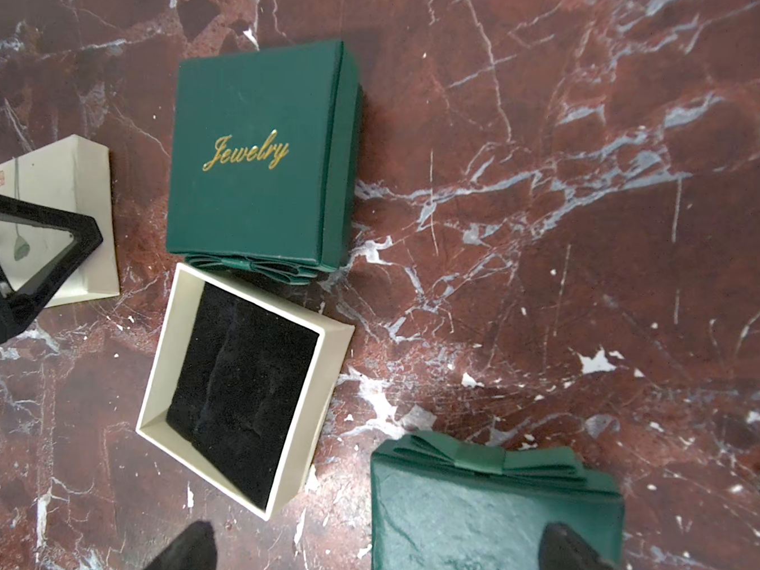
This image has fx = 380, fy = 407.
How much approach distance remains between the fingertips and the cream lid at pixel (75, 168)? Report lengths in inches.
The cream lid at pixel (75, 168): 6.9 in.
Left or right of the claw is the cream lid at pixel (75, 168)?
That's left.
